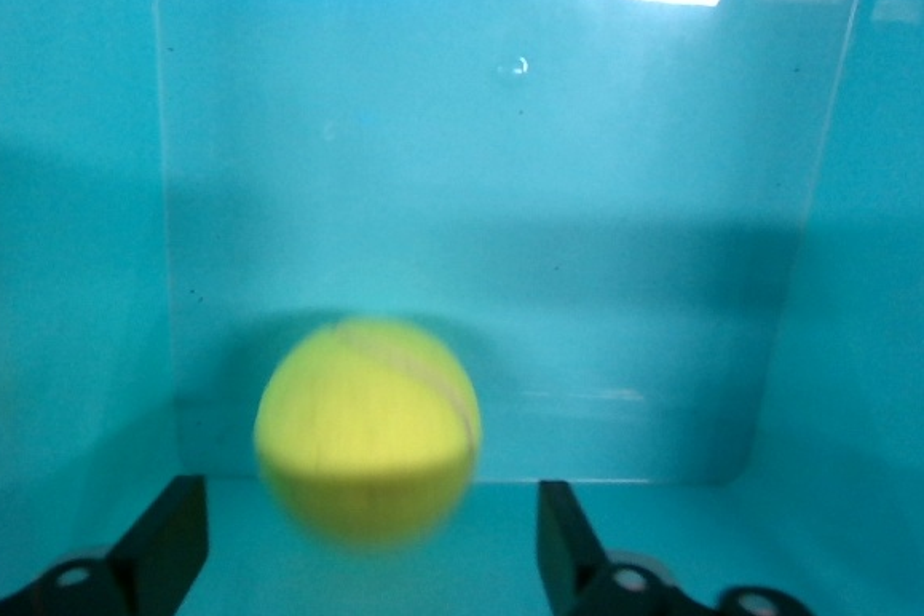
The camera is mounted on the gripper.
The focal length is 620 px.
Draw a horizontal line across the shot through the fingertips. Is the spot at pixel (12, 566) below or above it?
below
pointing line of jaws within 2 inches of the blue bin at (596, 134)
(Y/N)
N
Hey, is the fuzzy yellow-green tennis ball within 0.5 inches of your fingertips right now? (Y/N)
N
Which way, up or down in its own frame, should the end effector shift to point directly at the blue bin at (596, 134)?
up
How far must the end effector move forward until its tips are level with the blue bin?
2.0 inches
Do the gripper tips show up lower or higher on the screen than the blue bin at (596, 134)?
lower
